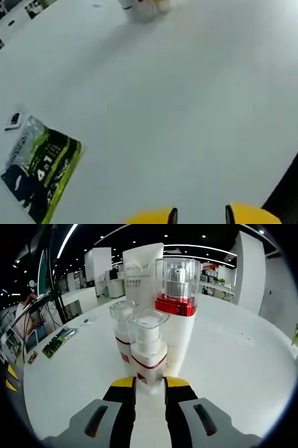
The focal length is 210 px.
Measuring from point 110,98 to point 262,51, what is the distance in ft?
0.660

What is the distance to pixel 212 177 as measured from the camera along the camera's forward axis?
165 mm

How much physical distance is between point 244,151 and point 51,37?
56.2 centimetres

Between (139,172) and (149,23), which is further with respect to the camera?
(149,23)

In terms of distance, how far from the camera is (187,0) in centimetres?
37.2

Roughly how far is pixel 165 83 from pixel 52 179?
0.180 meters

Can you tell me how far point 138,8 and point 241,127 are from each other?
0.911ft

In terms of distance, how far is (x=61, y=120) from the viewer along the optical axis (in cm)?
28.5

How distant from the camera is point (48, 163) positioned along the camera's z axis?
0.244 metres

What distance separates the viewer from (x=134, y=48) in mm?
322

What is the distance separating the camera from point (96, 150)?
22.9 centimetres

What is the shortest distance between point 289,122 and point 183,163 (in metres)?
0.107

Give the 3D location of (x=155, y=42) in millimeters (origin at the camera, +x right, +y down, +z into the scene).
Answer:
(6, -105, 311)

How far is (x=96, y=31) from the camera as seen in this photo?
0.422 metres

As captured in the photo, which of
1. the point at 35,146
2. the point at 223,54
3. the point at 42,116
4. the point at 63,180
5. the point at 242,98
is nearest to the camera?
the point at 242,98

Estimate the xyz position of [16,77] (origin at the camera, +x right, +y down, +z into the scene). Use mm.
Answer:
(-350, -84, 468)

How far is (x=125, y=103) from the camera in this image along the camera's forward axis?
0.254m

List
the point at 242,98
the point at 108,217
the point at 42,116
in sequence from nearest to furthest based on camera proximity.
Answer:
the point at 108,217, the point at 242,98, the point at 42,116

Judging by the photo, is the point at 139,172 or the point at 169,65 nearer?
the point at 139,172

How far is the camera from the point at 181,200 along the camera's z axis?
16.4cm

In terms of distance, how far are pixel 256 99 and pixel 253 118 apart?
0.022m

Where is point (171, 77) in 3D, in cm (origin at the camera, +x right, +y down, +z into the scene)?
(2.6, -4.1, 25.3)

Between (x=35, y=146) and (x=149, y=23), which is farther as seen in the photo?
(x=149, y=23)
